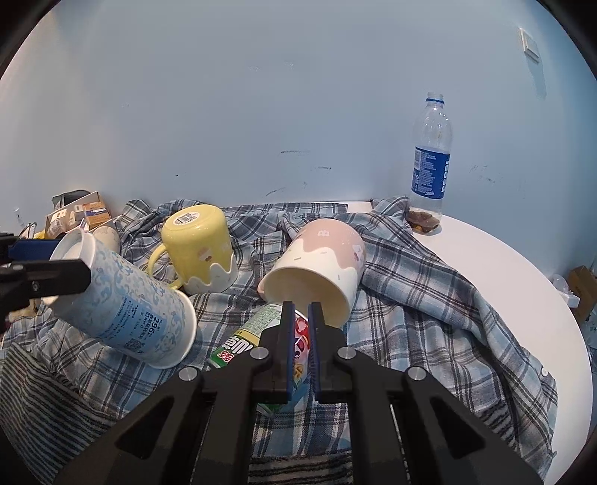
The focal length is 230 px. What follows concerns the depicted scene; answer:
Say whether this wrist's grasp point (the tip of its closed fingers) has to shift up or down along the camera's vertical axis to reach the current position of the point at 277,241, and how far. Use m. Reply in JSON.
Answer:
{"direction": "up", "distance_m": 0.048}

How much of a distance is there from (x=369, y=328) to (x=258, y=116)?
40.3 cm

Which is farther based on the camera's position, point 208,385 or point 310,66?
point 310,66

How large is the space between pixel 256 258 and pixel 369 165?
308 millimetres

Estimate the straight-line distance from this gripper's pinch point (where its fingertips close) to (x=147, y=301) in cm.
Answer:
11.1

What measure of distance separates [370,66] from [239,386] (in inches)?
19.32

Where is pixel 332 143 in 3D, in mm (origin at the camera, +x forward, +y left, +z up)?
(414, -69, 207)

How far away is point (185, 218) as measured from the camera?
0.826ft

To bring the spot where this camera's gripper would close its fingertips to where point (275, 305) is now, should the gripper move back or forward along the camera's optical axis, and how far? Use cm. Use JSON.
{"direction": "forward", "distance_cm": 4.2}

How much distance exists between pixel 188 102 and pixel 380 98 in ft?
1.250

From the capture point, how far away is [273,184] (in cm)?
46.6

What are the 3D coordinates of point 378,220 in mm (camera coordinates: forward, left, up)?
(325, -120, 43)

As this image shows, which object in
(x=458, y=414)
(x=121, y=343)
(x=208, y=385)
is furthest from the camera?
(x=121, y=343)

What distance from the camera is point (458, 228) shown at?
1.220 ft

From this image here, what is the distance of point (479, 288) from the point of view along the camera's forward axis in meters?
0.243

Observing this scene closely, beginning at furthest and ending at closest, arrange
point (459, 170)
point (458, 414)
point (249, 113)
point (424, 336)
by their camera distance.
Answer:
1. point (459, 170)
2. point (249, 113)
3. point (424, 336)
4. point (458, 414)

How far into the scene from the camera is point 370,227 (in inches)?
12.60

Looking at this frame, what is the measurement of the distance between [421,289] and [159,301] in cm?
25.4

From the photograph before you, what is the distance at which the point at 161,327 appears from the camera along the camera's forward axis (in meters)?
0.145

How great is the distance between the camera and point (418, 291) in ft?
0.721

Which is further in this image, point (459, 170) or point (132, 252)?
point (459, 170)

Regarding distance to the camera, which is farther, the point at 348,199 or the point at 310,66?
the point at 348,199

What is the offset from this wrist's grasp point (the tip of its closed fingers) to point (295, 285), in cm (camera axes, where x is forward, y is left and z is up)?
(6.1, 0.3, 0.6)

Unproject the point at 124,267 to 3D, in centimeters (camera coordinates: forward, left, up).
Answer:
(12.9, 12.2, -1.3)

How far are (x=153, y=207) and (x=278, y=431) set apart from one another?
1.808 feet

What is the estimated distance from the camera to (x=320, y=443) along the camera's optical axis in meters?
0.126

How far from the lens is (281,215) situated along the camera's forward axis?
15.01 inches
